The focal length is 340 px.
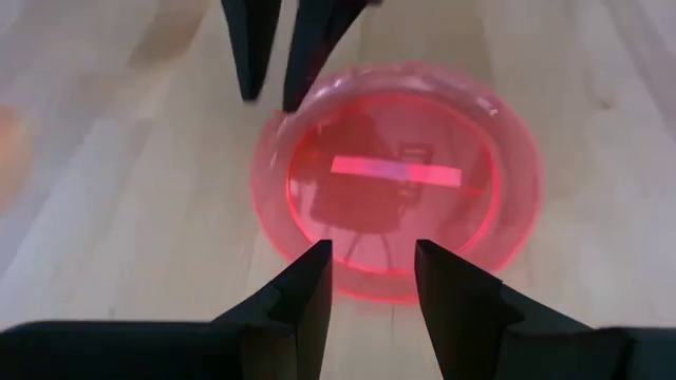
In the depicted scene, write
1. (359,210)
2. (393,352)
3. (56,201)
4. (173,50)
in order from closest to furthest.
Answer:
(393,352) < (359,210) < (56,201) < (173,50)

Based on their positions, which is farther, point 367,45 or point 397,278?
point 367,45

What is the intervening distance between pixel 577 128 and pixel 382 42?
5.83 inches

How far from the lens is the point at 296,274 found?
0.255 ft

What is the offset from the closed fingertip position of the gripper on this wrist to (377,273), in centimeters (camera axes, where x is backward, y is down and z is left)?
(-6.2, 2.1, -0.8)

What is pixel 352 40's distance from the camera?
0.883 ft

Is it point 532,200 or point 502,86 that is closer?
point 532,200

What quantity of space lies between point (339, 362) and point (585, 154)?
7.17 inches

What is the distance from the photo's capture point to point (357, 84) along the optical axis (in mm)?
232

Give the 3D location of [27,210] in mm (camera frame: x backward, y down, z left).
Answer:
(-213, 11, 197)

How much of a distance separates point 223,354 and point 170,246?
0.178m

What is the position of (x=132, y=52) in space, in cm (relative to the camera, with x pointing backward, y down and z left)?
(-28.7, -12.0, 17.7)

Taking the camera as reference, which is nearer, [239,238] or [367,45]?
[239,238]

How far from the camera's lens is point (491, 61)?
0.805 feet

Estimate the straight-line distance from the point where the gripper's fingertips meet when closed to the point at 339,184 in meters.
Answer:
0.091

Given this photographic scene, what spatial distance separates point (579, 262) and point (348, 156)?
0.436ft

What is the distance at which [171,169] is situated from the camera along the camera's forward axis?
0.721ft

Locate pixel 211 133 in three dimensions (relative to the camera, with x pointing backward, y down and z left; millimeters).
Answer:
(-233, -41, 88)

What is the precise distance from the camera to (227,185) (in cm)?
21.0

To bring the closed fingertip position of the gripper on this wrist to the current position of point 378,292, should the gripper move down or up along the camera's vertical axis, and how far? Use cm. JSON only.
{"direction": "down", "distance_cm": 3.0}

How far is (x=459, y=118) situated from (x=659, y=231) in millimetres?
117

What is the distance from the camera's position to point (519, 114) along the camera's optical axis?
21.8 centimetres

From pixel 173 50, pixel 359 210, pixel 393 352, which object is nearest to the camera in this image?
pixel 393 352

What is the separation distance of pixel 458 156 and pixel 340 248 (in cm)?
8.7

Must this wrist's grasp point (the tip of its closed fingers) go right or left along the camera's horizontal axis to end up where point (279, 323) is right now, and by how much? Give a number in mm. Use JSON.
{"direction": "left", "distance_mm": 20}

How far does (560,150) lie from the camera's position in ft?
0.665

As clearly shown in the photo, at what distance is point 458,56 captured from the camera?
0.251 meters
